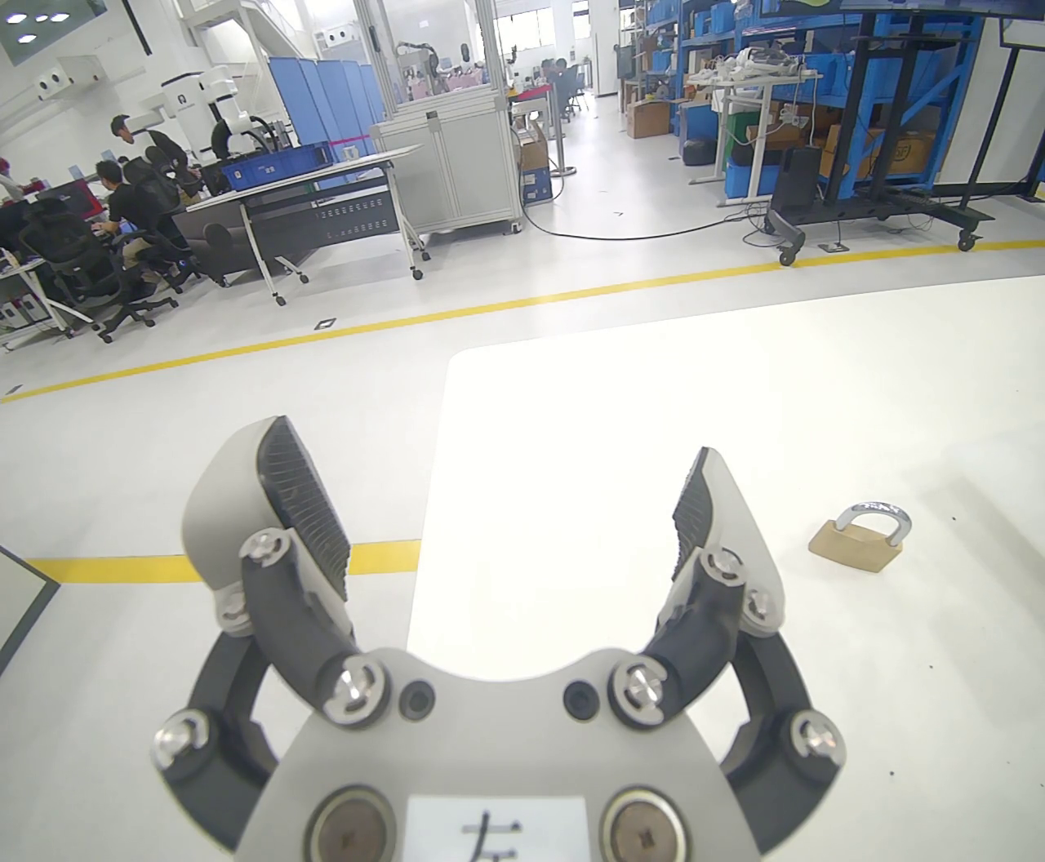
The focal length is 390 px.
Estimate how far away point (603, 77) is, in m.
5.845
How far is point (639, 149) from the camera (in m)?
4.175
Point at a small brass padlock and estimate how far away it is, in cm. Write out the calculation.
Location: (847, 543)
Opposite edges: (830, 520), (902, 547)
Size in pixels = √((902 - 830)² + (547 - 520)²) = 77 px
Physical size ≈ 4.7 cm
Distance = focal length · physical size / size in pixels = 390 · 4.7 / 77 = 23.8 cm
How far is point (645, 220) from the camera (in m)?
2.654
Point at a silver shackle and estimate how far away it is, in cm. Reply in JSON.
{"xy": [854, 510], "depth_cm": 23.5}
